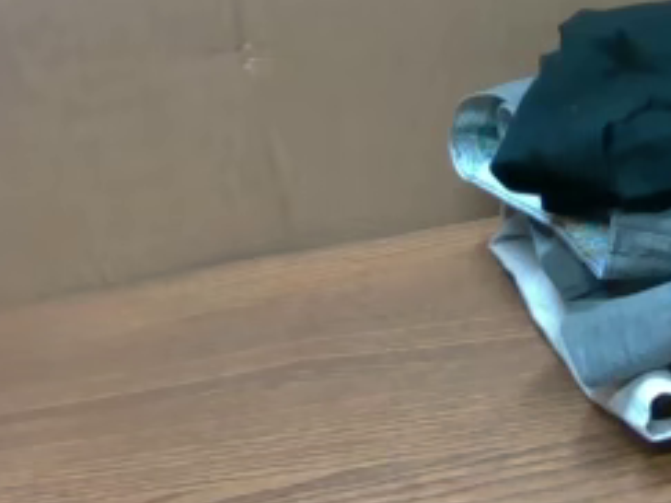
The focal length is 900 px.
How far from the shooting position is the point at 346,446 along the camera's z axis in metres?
0.428

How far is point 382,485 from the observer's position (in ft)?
1.298

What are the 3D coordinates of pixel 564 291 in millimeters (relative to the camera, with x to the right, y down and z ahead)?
(109, 19, 419)

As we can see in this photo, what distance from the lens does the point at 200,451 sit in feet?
1.481

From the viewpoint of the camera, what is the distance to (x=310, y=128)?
0.619 m

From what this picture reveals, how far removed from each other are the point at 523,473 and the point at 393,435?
0.071 metres

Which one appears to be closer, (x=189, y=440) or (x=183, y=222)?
(x=189, y=440)

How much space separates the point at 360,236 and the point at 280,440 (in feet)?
0.782

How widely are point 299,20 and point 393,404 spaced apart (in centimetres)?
27.2

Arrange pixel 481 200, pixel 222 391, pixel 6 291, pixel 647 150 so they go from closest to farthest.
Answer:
pixel 647 150
pixel 222 391
pixel 481 200
pixel 6 291

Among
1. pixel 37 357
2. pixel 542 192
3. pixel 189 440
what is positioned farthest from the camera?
pixel 37 357

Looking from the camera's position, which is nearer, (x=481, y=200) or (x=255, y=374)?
(x=255, y=374)

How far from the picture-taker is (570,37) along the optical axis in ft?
1.551

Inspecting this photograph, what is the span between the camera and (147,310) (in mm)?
620

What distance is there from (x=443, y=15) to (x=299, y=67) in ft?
0.330

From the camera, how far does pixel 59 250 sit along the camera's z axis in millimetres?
666

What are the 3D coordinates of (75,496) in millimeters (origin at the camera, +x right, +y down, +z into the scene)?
(-126, 120, 442)

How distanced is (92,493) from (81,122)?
0.920ft

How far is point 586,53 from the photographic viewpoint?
0.443m

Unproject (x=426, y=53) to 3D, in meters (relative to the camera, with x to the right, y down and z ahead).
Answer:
(0.061, -0.131, 0.594)

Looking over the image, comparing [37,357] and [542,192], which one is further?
[37,357]

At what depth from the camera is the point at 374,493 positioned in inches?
15.41
